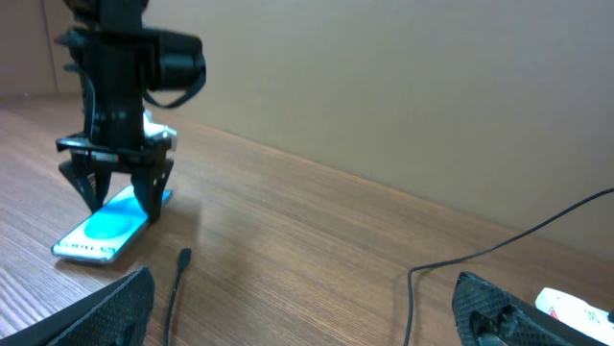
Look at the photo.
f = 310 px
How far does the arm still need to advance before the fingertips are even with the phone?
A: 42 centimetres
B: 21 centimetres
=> B
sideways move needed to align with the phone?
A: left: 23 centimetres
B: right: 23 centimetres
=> A
